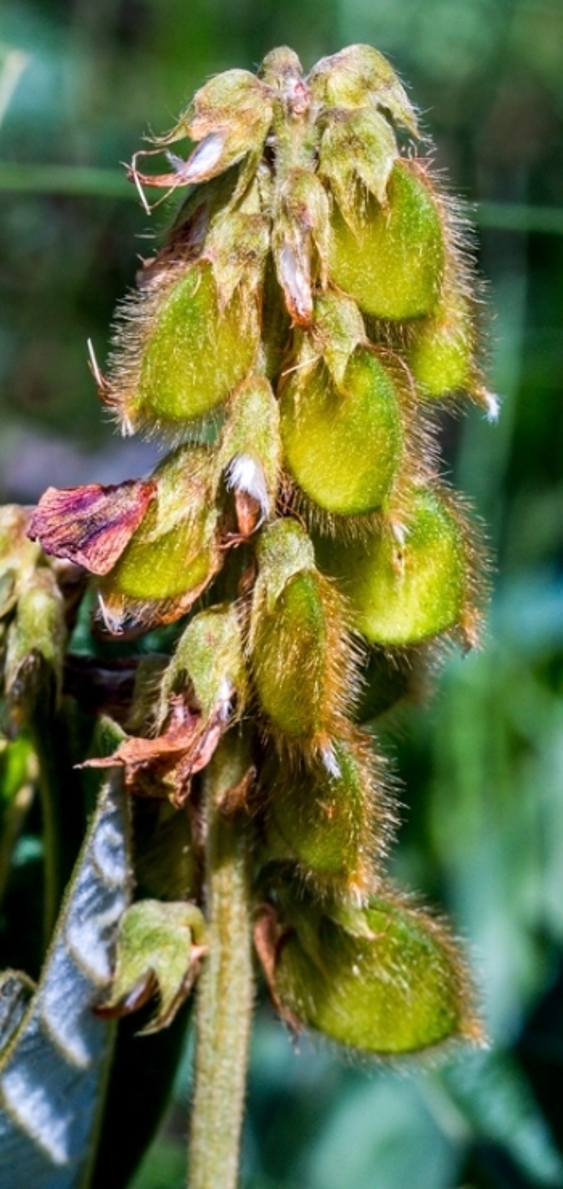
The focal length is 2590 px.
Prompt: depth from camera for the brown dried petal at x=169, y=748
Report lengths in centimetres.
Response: That's 17.2 cm.

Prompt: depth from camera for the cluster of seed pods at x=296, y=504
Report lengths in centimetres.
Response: That's 17.3 cm.

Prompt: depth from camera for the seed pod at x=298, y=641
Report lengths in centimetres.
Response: That's 16.9 cm.

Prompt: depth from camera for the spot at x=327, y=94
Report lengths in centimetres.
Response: That's 17.1 cm.

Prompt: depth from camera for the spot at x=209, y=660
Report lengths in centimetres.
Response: That's 17.2 cm.

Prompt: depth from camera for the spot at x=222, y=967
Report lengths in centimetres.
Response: That's 18.1 cm.

